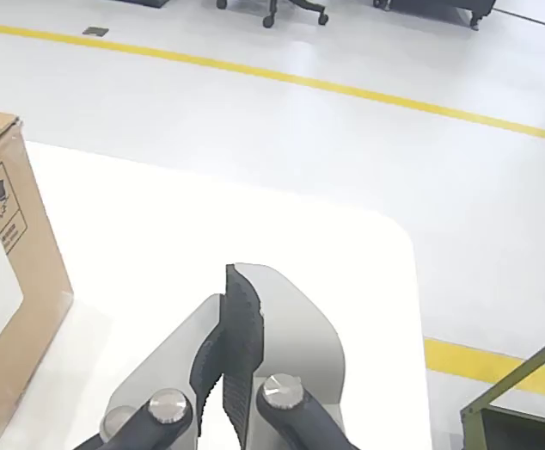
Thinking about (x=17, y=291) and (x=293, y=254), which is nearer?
(x=17, y=291)

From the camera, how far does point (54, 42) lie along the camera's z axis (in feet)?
6.87

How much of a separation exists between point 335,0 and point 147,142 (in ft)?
7.34

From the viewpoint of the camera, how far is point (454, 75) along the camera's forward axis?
8.315 feet

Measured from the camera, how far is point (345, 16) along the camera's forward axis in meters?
2.98

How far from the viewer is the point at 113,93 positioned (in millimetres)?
1819

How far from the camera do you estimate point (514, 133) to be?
84.40 inches

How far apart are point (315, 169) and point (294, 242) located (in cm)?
124.1

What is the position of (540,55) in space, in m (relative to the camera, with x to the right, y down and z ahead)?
(1.766, -1.117, 3.060)

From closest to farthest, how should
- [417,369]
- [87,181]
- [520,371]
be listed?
[417,369] < [87,181] < [520,371]

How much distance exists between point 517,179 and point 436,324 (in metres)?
0.98

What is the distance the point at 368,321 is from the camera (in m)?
0.37

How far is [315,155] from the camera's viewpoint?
1.71 metres

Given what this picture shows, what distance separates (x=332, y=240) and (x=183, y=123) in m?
1.42

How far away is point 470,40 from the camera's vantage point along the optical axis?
301.3 cm

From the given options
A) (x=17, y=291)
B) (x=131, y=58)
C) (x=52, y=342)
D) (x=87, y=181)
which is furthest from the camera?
(x=131, y=58)

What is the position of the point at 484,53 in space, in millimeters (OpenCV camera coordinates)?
(1304, -1055, 2874)

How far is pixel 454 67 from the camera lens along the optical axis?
262.0 cm

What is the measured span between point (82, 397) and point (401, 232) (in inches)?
13.89

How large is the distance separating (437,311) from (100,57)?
1874 mm

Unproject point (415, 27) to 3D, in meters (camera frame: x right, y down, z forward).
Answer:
(0.915, -1.283, 3.027)

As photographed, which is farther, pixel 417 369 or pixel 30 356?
pixel 417 369

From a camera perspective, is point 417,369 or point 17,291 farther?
point 417,369
